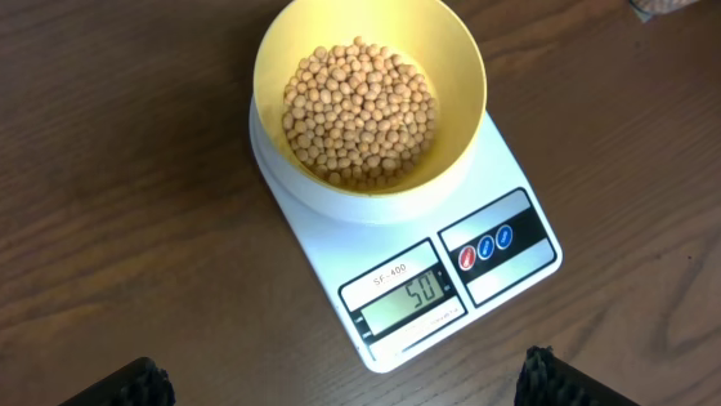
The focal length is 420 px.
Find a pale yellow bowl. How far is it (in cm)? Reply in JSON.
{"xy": [416, 26], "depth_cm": 23.5}
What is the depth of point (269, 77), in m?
0.216
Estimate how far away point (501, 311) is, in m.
0.284
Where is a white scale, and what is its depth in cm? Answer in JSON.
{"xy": [431, 270], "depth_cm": 26.4}
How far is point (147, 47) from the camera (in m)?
0.292
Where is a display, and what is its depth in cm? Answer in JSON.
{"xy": [420, 291], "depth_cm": 26.3}
